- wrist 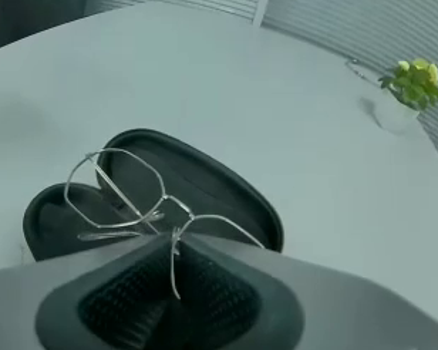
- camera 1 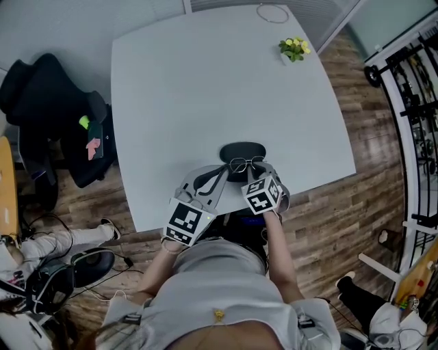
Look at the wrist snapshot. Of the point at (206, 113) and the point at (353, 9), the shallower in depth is the point at (206, 113).
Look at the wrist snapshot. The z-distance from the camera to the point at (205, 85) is 324 mm.
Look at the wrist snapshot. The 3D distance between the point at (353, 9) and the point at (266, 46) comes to 398 mm.
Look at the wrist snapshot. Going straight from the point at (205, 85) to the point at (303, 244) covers 259 mm.
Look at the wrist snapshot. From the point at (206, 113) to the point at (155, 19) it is 452 mm.
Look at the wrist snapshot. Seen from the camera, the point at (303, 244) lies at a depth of 207 mm.
